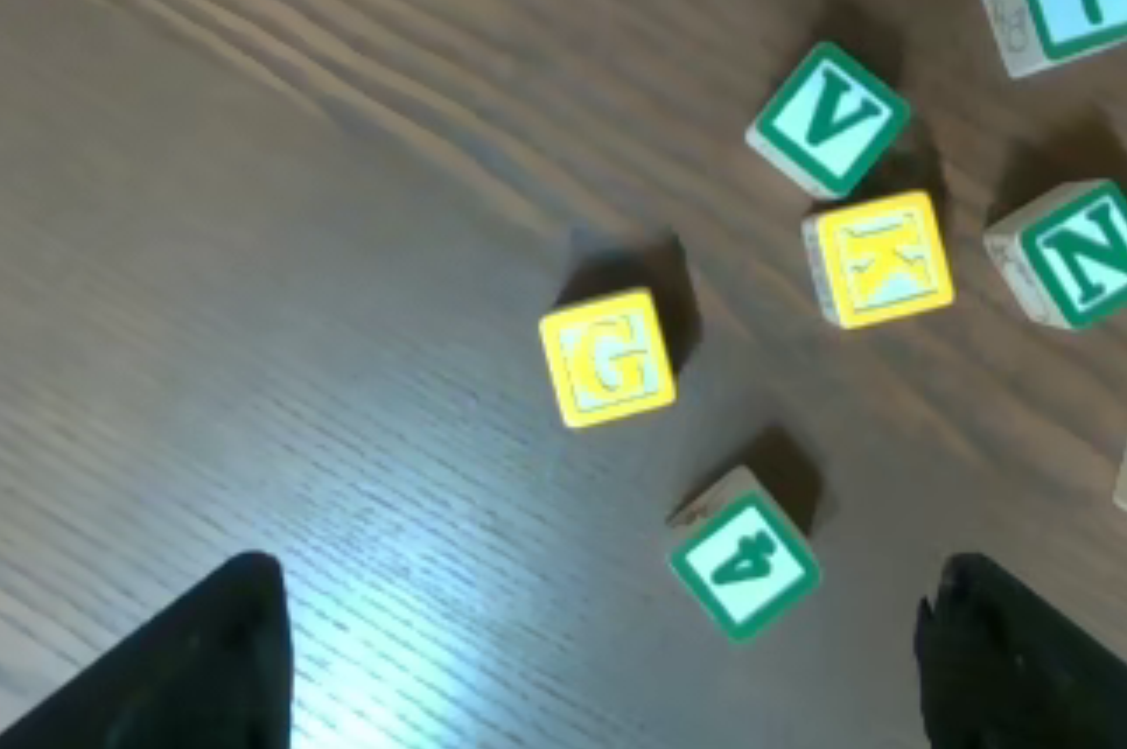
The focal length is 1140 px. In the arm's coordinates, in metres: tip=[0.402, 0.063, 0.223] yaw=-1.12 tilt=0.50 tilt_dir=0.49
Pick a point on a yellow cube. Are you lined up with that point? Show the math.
Yellow cube: at (600, 334)
Where the gripper would land: (603, 381)
Gap right in the picture ≈ -0.002 m
Gap up in the picture ≈ 0.013 m
Picture right, in the arm's axes = (cos(yaw), sin(yaw)) = (cos(-1.12), sin(-1.12)) = (0.436, -0.900)
Picture up, in the arm's axes = (-sin(yaw), cos(yaw)) = (0.900, 0.436)
Move = gap right * picture right + gap up * picture up = -0.002 * (0.436, -0.900) + 0.013 * (0.900, 0.436) = (0.011, 0.007) m
Target = tip + move = (0.402, 0.063) + (0.011, 0.007) = (0.413, 0.070) m
Distance to move = sqrt(0.011^2 + 0.007^2) = 0.013 m
Lined up (within 0.02 m)? 0.013 < 0.02, so yes
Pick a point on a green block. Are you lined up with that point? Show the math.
Green block: at (834, 117)
Where the gripper would land: (603, 381)
Gap right in the picture ≈ 0.059 m
Gap up in the picture ≈ 0.069 m
Picture right, in the arm's axes = (cos(yaw), sin(yaw)) = (cos(-1.12), sin(-1.12)) = (0.436, -0.900)
Picture up, in the arm's axes = (-sin(yaw), cos(yaw)) = (0.900, 0.436)
Move = gap right * picture right + gap up * picture up = 0.059 * (0.436, -0.900) + 0.069 * (0.900, 0.436) = (0.088, -0.023) m
Target = tip + move = (0.402, 0.063) + (0.088, -0.023) = (0.490, 0.040) m
Distance to move = sqrt(0.088^2 + (-0.023)^2) = 0.091 m
Lined up (within 0.02 m)? 0.091 >= 0.02, so no
